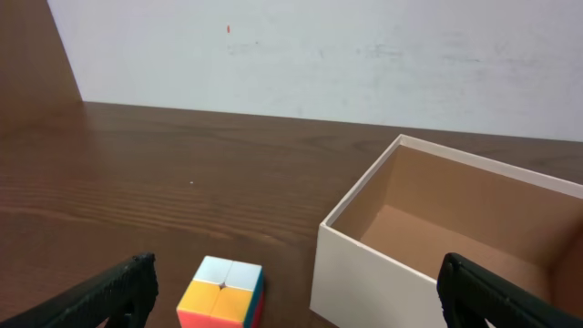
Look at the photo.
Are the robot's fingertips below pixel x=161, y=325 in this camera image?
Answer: no
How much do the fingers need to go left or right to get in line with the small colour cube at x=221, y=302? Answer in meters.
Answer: left by 0.05
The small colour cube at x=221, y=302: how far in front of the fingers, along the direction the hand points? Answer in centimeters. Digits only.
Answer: 7
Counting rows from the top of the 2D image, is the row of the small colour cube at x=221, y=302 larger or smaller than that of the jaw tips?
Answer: larger
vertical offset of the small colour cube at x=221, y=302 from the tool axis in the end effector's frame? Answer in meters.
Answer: down by 0.11
